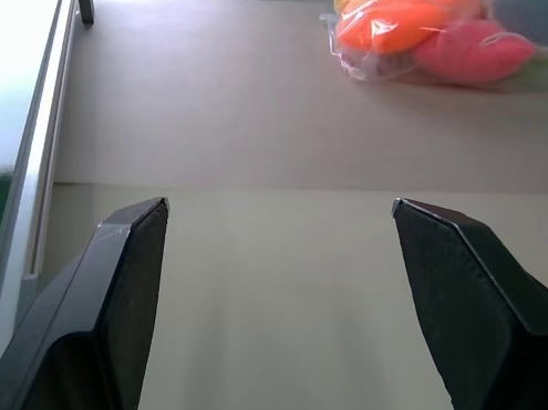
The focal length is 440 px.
Q1. Out of the spot at (495, 370) and the spot at (425, 72), which one is the farther away?
A1. The spot at (425, 72)

Q2. Tell me how far it is between the spot at (179, 81) and the spot at (425, 72). Answer in cm.
A2. 21.7 centimeters

Q3. how far away is the spot at (187, 85) from the camera in this shot
Answer in cm.
A3. 35.6 centimeters

Q4. Judging from the image, how far is the spot at (187, 85) from the spot at (495, 370)? Answer in cm.
A4. 33.0 centimeters

Q5. Estimate how far from the lens the spot at (39, 185) is. Answer in cm.
A5. 16.6 centimeters

Q6. How far are the spot at (426, 17) and the spot at (443, 332) from each other? Answer in cm.
A6. 35.5 centimeters

Q7. Depth to the spot at (426, 17), please. Answer in cm.
A7. 37.0 centimeters

